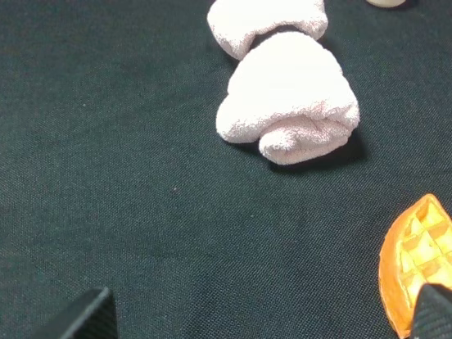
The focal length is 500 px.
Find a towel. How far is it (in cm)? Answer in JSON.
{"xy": [290, 100], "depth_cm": 36.1}
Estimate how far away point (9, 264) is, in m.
0.36
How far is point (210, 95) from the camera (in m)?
0.44
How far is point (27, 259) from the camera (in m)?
0.36
